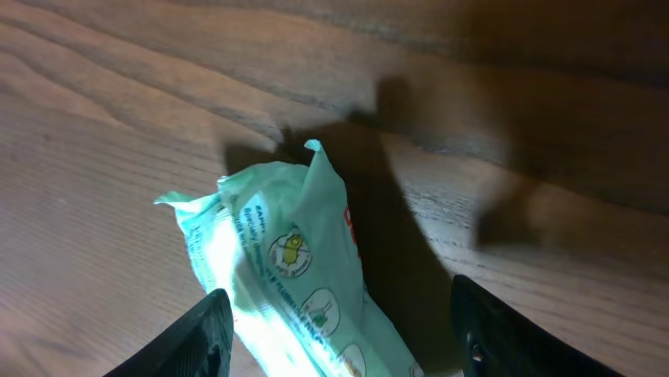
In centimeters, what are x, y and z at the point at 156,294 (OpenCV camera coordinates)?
(-9.4, 5.8, 18.1)

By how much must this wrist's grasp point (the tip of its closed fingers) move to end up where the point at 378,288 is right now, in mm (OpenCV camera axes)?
(18, 3, 31)

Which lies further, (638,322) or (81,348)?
(81,348)

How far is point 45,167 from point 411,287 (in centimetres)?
19.5

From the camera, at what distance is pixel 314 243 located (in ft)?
0.315

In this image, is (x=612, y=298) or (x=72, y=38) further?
(x=72, y=38)

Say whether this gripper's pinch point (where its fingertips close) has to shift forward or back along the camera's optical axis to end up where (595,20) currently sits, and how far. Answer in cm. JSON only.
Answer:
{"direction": "back", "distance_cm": 1.7}

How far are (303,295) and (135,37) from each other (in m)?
0.114

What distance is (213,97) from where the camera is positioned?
12.4 cm

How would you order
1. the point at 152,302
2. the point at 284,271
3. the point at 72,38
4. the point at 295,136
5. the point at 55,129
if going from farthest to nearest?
1. the point at 152,302
2. the point at 55,129
3. the point at 72,38
4. the point at 295,136
5. the point at 284,271

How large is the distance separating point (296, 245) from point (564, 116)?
78 millimetres

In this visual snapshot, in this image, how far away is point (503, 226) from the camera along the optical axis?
0.331 feet

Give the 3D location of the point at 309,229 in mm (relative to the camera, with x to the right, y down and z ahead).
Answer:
(-6, 12, 96)

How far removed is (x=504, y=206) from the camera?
0.099 metres

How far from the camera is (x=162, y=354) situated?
0.062 m

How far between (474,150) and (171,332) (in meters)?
0.088

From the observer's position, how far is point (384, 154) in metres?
0.107

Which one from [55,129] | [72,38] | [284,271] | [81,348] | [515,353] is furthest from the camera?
[81,348]

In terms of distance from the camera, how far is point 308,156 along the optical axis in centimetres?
11.7

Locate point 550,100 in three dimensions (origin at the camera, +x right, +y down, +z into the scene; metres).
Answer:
(0.056, -0.022, 0.086)

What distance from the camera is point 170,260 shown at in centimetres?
16.6

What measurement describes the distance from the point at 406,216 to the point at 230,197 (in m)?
0.056

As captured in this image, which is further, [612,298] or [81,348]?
[81,348]

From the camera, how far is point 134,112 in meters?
0.141

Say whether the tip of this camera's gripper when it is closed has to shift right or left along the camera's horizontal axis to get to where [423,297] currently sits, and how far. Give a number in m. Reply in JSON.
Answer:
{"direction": "right", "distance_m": 0.033}

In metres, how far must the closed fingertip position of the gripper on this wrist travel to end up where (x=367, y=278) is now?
0.034

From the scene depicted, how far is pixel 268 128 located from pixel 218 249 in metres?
0.045
